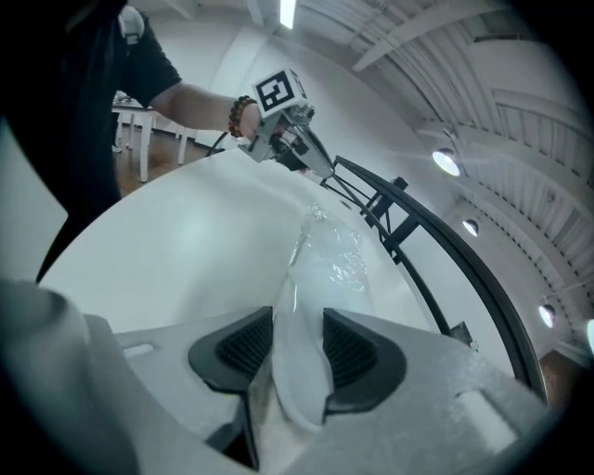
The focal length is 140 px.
the point at 346,126 z-depth - 96.2 inches
camera range gap the point at 417,147 over the point at 379,323 - 96.4 inches
distance camera to the point at 204,178 - 8.8 inches
the point at 191,205 depth - 6.4 inches
distance camera to the point at 310,108 - 7.8 inches
sensor-to-point at 397,221 distance - 133.6 inches
